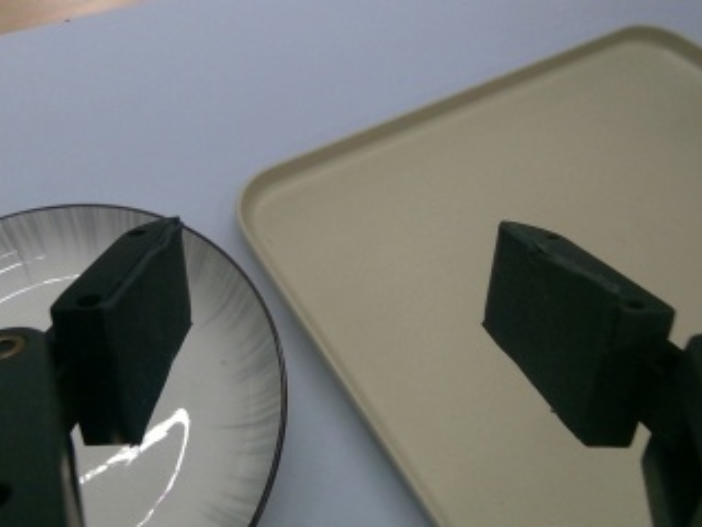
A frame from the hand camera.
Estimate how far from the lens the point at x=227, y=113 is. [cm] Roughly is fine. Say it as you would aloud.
Thirty centimetres.
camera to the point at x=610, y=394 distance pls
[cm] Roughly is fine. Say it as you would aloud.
Eight centimetres.
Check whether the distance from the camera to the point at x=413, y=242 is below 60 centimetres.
Yes.
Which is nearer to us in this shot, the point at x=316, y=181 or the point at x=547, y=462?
The point at x=547, y=462.
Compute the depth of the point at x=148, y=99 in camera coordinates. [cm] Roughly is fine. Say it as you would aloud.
Thirty centimetres.
